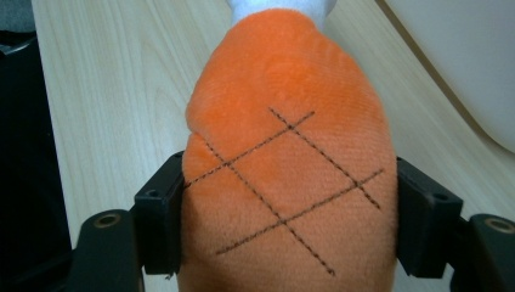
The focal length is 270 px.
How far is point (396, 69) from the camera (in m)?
0.15
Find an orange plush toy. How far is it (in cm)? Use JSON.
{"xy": [290, 197], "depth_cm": 6.8}
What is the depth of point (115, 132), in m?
0.15
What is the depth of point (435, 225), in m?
0.07
